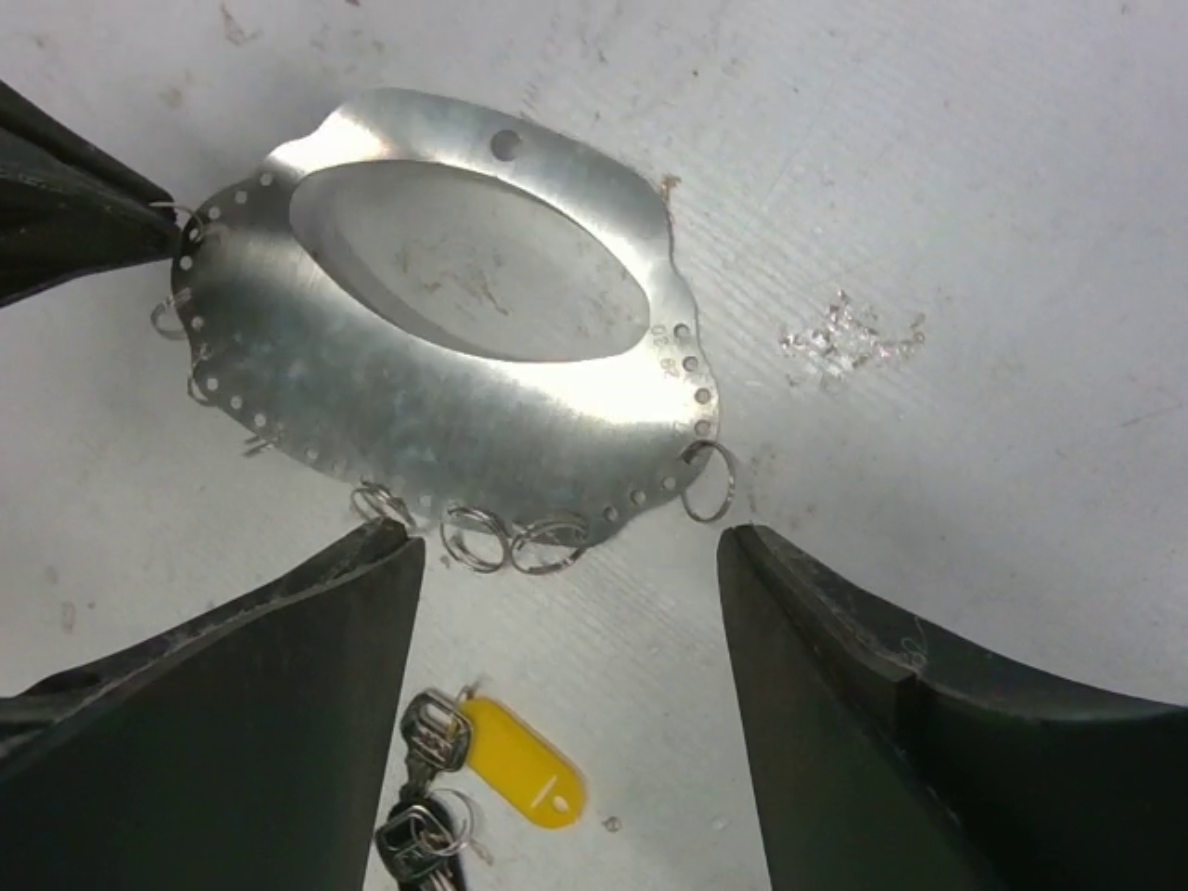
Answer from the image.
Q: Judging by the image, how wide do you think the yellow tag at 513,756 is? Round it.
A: 2 centimeters.
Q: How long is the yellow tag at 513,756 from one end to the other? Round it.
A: 4 centimeters.
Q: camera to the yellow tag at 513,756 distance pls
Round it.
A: 25 centimeters.
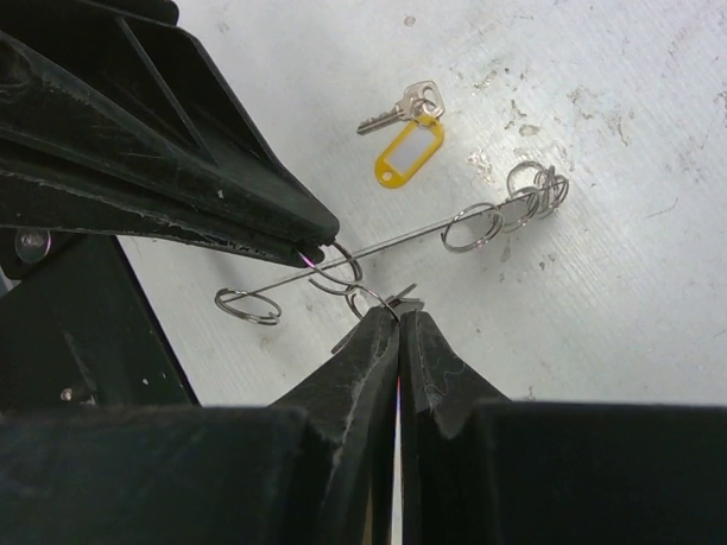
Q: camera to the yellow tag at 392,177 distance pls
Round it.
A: 31 centimeters.
